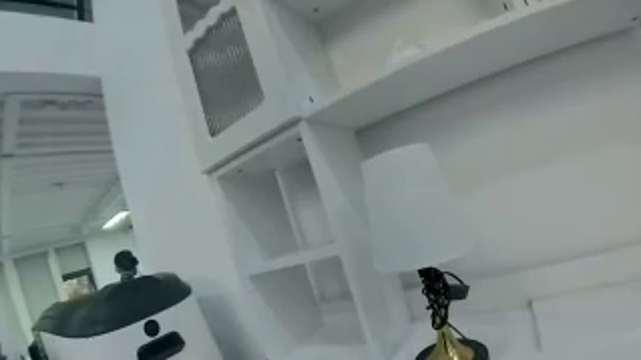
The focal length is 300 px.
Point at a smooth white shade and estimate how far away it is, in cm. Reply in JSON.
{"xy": [414, 214], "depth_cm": 41.1}
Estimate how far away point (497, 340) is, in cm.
49.3
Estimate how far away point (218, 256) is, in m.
1.181
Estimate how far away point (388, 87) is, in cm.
49.5
